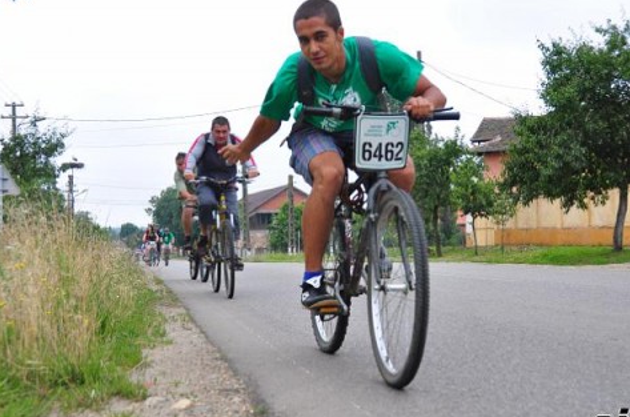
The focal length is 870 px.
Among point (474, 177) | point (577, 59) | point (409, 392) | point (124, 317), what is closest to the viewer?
point (409, 392)

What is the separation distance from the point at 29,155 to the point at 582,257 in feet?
89.1

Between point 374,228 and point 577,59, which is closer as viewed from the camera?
point 374,228

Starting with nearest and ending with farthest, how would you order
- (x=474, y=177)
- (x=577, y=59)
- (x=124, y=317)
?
(x=124, y=317), (x=577, y=59), (x=474, y=177)

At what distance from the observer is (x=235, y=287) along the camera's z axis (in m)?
10.7

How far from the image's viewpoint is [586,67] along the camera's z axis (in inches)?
907

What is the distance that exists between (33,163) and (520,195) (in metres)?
23.3

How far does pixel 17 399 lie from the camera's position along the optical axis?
3773 mm

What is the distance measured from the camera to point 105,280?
6.67 meters

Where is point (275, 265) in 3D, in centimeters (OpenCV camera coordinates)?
(-83, 119, 1815)

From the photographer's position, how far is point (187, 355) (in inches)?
204

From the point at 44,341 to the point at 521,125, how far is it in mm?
22134

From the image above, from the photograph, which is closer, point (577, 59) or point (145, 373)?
point (145, 373)

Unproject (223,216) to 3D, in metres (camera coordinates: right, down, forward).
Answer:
(-1.09, 0.09, 10.36)

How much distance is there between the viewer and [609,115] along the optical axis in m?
23.1

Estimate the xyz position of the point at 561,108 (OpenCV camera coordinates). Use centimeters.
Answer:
(661, -268, 2344)

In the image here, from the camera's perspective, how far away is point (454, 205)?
38300 millimetres

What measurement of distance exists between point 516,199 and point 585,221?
9321mm

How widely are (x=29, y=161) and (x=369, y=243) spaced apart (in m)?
37.5

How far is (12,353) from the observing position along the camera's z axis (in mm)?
4116

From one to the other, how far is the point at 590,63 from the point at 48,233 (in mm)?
19590

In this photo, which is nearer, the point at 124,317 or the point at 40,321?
the point at 40,321

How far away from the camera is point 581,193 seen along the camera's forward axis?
964 inches
